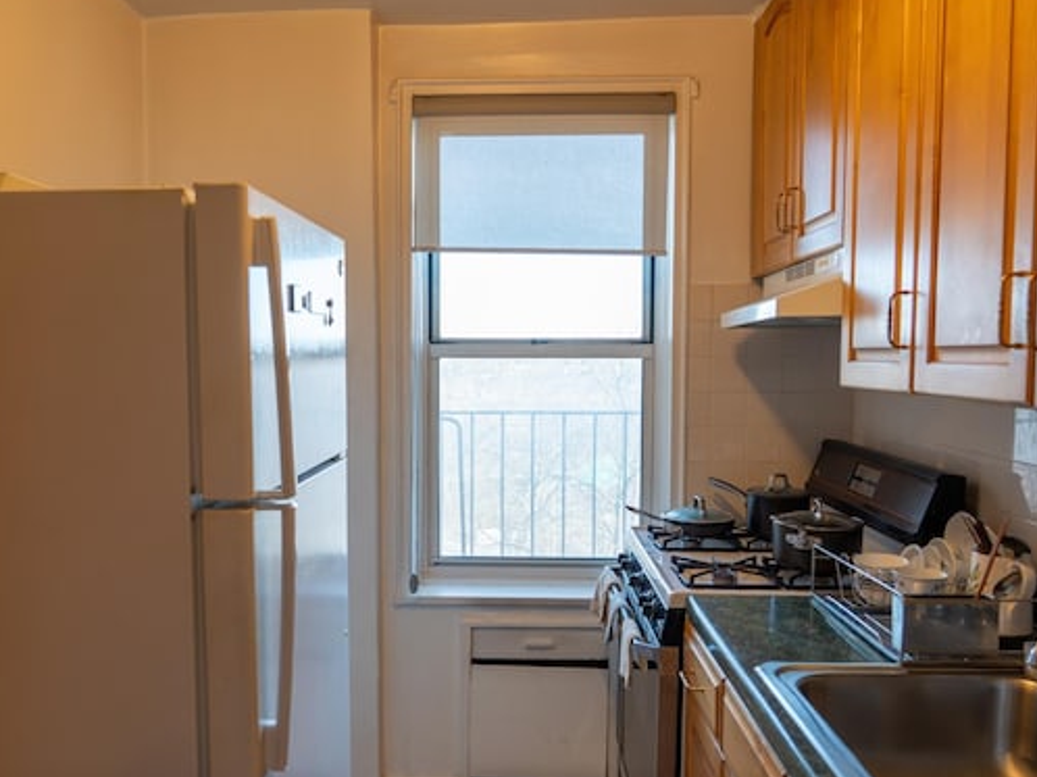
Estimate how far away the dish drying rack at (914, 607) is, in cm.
142.4
